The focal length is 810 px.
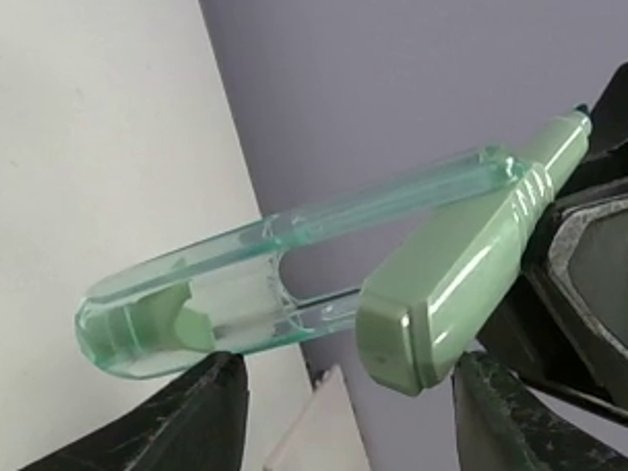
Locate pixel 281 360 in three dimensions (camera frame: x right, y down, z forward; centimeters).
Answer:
(-2.2, 9.0, 58.2)

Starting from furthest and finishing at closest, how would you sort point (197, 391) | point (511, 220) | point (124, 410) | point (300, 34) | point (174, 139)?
point (300, 34) > point (174, 139) > point (124, 410) > point (511, 220) > point (197, 391)

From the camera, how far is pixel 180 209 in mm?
485

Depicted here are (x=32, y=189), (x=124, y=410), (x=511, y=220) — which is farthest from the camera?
(x=124, y=410)

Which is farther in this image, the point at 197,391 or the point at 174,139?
the point at 174,139

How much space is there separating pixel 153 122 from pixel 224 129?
0.108m

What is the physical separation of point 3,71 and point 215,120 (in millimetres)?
221

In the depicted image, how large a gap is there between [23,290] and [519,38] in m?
0.408

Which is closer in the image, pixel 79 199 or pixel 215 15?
pixel 79 199

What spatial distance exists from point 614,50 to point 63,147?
1.297 ft

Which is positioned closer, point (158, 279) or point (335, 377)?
point (158, 279)

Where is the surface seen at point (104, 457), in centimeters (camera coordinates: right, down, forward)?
(-2.4, 2.5, 9.3)

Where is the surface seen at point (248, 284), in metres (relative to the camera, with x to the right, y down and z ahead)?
(-0.011, 0.009, 0.147)

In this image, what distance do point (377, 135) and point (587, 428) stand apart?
294mm

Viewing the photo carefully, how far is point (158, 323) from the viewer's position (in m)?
0.156

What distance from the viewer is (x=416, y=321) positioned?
126 millimetres

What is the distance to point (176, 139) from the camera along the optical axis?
0.501 m

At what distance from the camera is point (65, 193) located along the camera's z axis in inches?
14.79

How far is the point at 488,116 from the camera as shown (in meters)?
0.608

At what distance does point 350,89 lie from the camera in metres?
0.631

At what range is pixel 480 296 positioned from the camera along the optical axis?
13.5 centimetres

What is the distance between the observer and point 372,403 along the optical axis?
0.688 meters

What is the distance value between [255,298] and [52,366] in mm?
219
